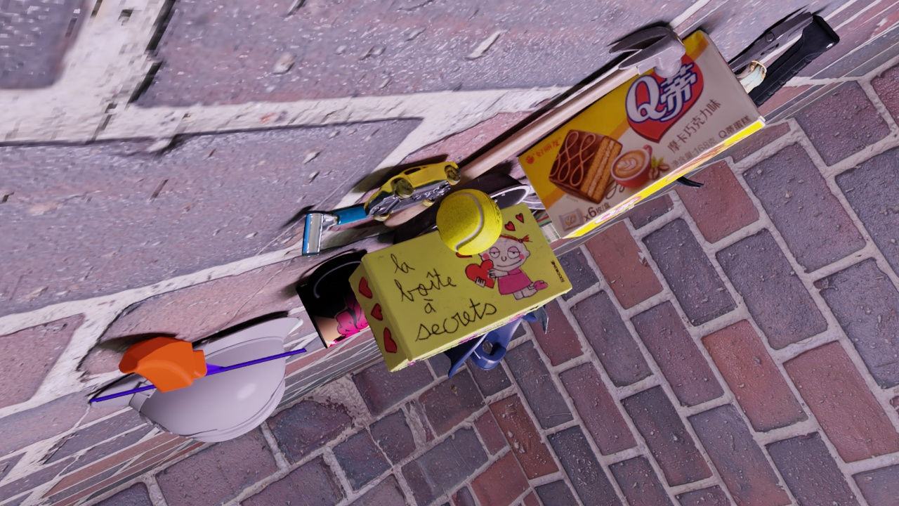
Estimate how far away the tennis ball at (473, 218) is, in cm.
64.5
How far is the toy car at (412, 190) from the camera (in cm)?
57.0
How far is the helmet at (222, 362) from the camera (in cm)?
84.3
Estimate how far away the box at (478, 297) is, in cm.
71.4
